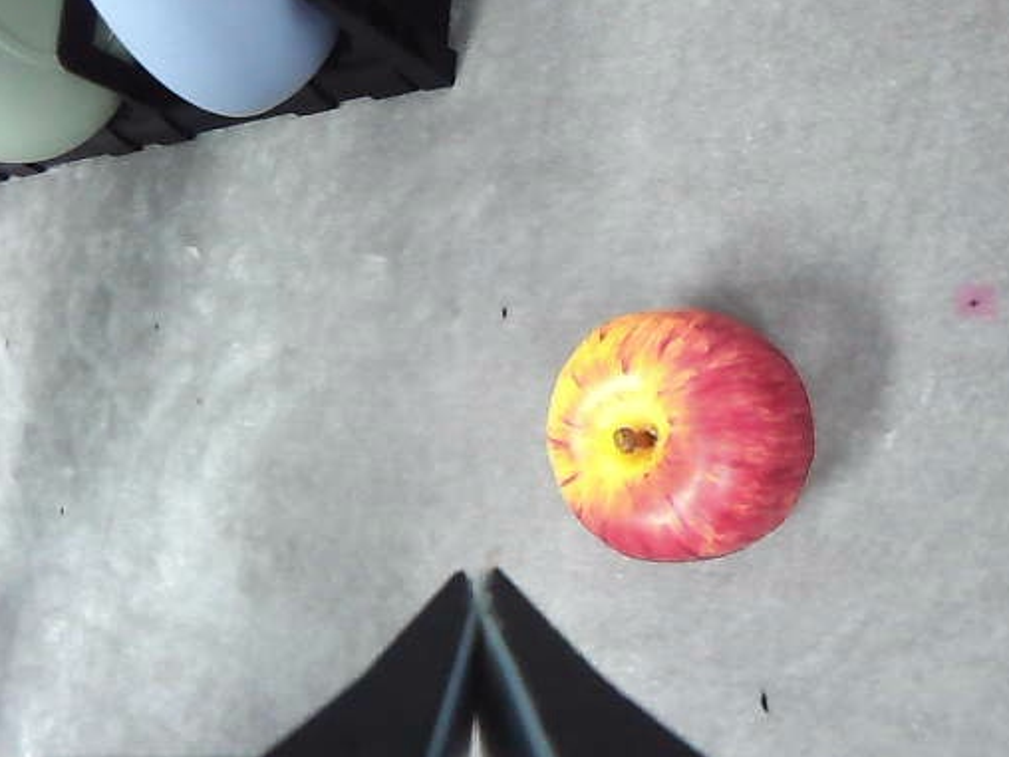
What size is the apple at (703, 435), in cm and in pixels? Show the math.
Actual size: about 7.3 cm
Opposite edges: (547, 435), (813, 435)
Apparent size = 813 - 547 = 266 px
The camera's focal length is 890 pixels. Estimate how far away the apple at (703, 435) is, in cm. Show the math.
Distance = focal length * actual size / apparent size = 890 * 7.3 / 266 = 24.4 cm
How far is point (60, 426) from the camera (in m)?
0.51
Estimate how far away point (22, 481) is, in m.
0.53
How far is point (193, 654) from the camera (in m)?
0.43
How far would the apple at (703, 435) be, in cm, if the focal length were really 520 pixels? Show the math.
Distance = focal length * actual size / apparent size = 520 * 7.3 / 266 = 14.3 cm
